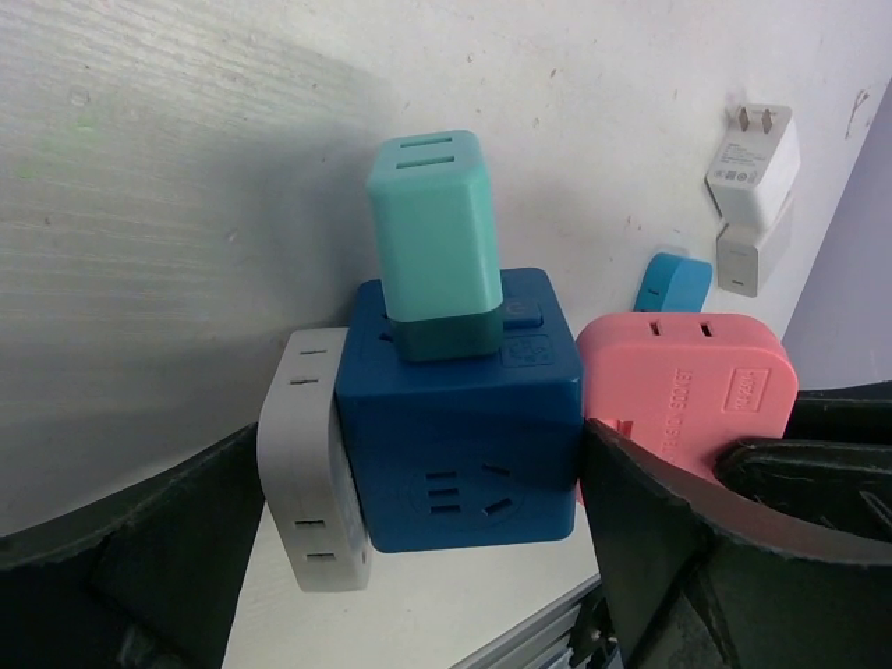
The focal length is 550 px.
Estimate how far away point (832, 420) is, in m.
0.153
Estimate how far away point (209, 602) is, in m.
0.108
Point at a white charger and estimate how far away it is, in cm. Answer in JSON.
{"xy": [308, 484], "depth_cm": 11.8}
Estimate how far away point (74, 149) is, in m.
0.109
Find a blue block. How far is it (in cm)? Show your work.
Location: (463, 446)
Opposite edges: (341, 420), (580, 400)
Apparent size = √((580 - 341)² + (420 - 400)²) = 240 px
Actual size ≈ 5.5 cm
Depth = focal length · actual size / apparent size = 550 · 5.5 / 240 = 12.6 cm
